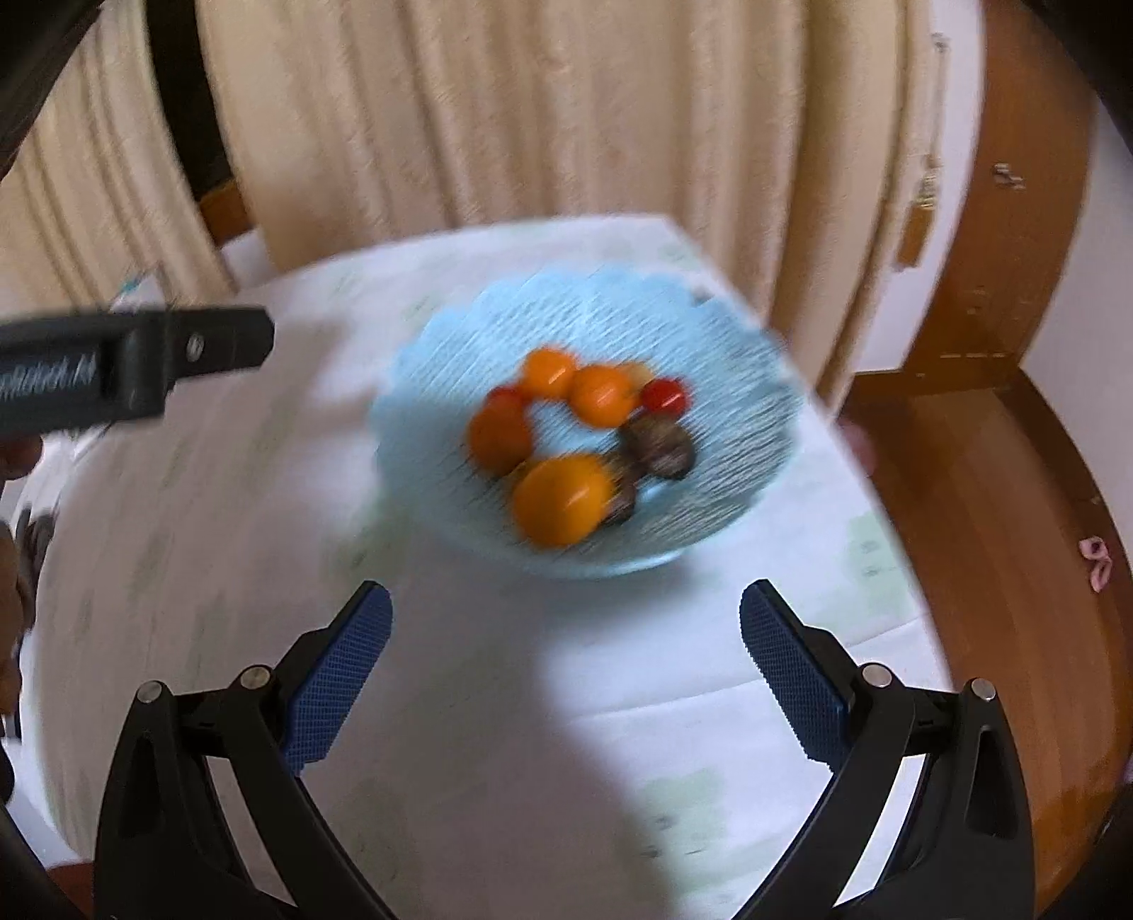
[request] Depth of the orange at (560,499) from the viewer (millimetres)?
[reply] 173
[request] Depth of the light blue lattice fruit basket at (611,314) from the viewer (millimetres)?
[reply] 280
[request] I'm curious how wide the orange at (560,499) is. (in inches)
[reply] 1.7
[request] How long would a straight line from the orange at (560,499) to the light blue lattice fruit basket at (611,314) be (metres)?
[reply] 0.161
